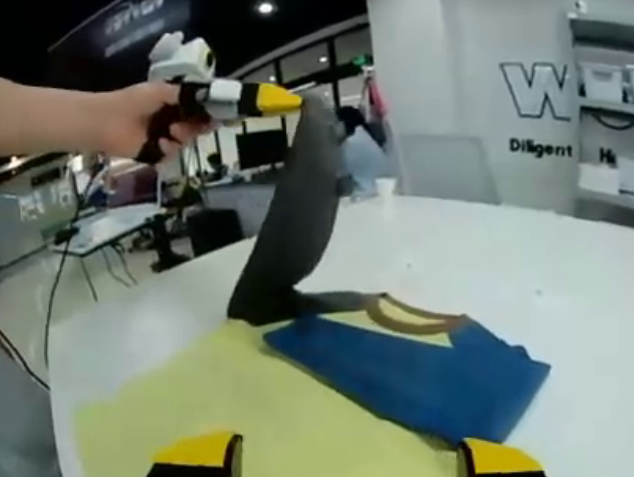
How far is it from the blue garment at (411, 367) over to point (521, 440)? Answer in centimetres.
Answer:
About 13.3 cm.
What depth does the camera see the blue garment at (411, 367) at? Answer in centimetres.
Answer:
About 30.1 cm.
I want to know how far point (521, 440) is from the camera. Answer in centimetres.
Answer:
About 19.1 cm.
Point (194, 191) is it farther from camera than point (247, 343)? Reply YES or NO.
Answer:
YES.
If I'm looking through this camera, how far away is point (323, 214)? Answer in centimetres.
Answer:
About 37.4 cm.
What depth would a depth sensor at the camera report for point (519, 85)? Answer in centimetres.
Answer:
About 204.7 cm.
